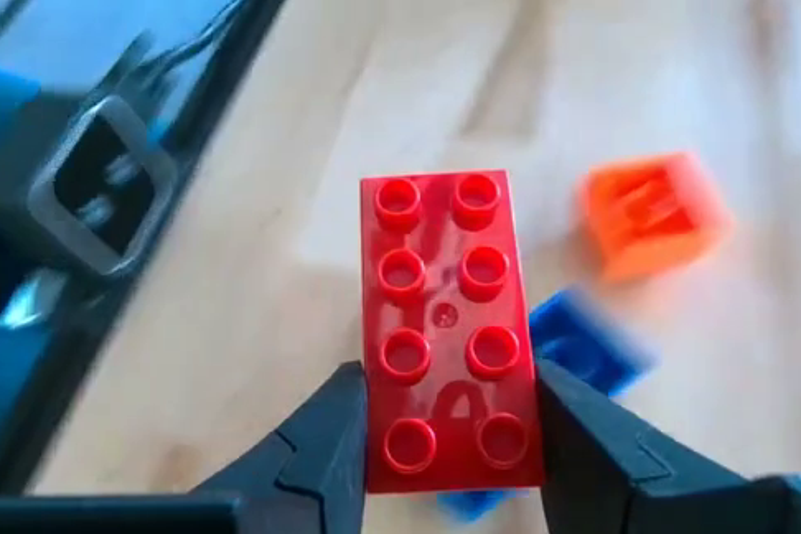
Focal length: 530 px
**Question:** If the arm on the image's left takes whichever of the two is further left, which does it take, the small orange block at column 656, row 221 or the red block at column 455, row 430?
**Answer:** the red block

**Question:** A curtain drawn across the picture starting from the right side would cover which first, the red block at column 455, row 430 or the small orange block at column 656, row 221?
**Answer:** the small orange block

**Question:** Sorting objects by depth in ascending order, with depth measured from the camera, which comes first, the small orange block at column 656, row 221 or the red block at column 455, row 430?
**Answer:** the red block

**Question:** If you spun the picture half a turn, which of the small orange block at column 656, row 221 or the red block at column 455, row 430 would sit lower in the frame?
**Answer:** the small orange block

**Question:** Suppose a leash fixed at the camera lets a toy go as far as the red block at column 455, row 430 at most. Could the toy get to the small orange block at column 656, row 221?
**Answer:** no

